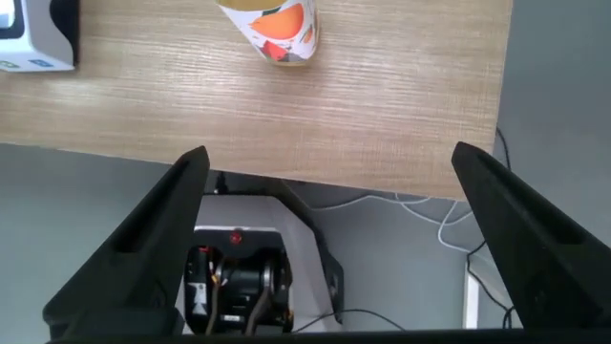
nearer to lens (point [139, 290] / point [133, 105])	point [139, 290]
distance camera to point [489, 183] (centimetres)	9.6
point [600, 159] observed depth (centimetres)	90.0
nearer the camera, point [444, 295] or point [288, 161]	point [288, 161]
